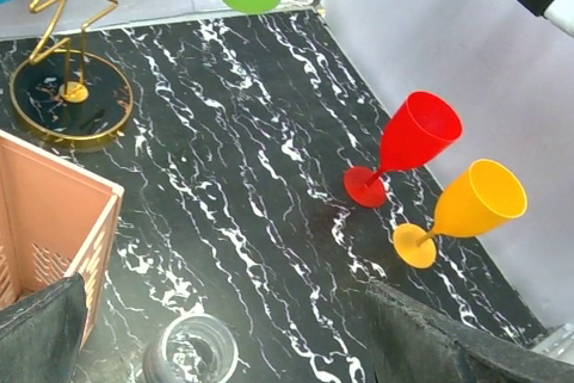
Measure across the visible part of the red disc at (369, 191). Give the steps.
Physical span ≈ 7.5 cm
Endpoints: (348, 170), (383, 205)
Span in the image = √((383 - 348)² + (205 - 170)²) = 49 px
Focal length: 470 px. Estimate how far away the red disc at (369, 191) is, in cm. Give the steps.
Distance from the camera = focal length × physical span / span in the image = 470 × 7.5 / 49 = 71.9 cm
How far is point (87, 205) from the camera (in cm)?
30.6
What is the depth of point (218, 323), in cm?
36.2
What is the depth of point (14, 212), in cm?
34.8
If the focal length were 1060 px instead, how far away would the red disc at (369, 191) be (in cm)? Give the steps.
Distance from the camera = focal length × physical span / span in the image = 1060 × 7.5 / 49 = 162.2 cm
